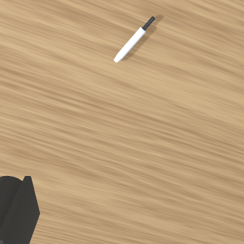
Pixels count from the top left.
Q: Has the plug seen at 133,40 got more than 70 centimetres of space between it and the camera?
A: No.
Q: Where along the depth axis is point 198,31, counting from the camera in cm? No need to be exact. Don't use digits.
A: Thirty-one centimetres.
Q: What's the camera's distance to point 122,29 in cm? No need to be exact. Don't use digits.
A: Thirty-two centimetres.
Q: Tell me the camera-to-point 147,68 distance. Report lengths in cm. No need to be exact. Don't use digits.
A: Thirty-four centimetres.
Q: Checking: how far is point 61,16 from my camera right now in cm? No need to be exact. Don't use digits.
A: Thirty-two centimetres.
